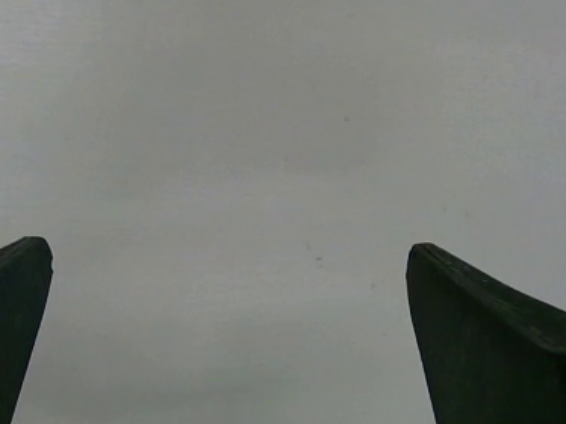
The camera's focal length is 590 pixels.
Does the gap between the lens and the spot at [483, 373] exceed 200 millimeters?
No.
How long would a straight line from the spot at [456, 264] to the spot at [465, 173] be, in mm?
221
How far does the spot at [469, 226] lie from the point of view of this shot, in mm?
339
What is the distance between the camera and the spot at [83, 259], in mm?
257
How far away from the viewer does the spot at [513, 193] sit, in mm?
351
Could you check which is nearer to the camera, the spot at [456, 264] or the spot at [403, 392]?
spot at [456, 264]
